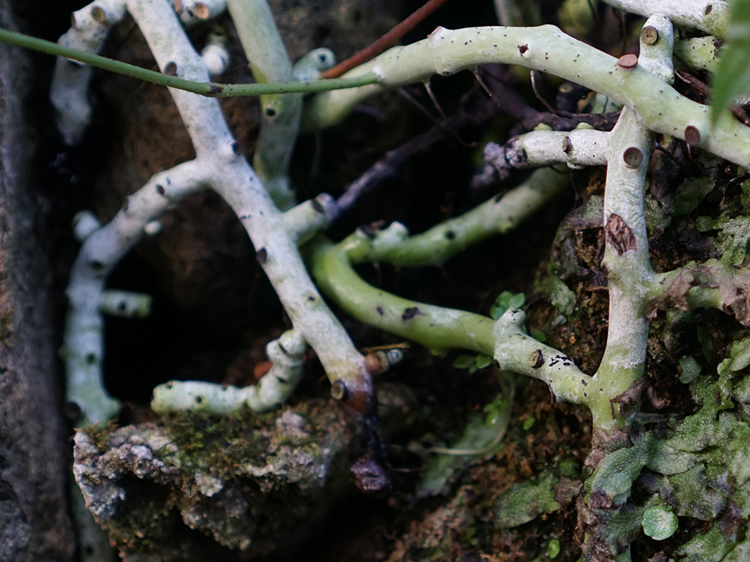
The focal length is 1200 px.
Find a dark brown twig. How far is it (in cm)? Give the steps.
Location: (408, 151)
Edges: (326, 210), (492, 101)
Apparent size = √((492 − 326)² + (210 − 101)²) = 199 px
Real size ≈ 3.3 cm
Depth = focal length × real size ÷ apparent size = 1200 × 3.3 ÷ 199 = 19.9 cm
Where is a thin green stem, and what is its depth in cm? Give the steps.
Location: (393, 306)
Edges: (309, 262), (491, 352)
Apparent size = √((491 − 309)² + (352 − 262)²) = 203 px
Real size ≈ 3.2 cm
Depth = focal length × real size ÷ apparent size = 1200 × 3.2 ÷ 203 = 18.9 cm
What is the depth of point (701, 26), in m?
0.171
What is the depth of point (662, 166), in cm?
17.4
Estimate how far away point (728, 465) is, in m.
0.163
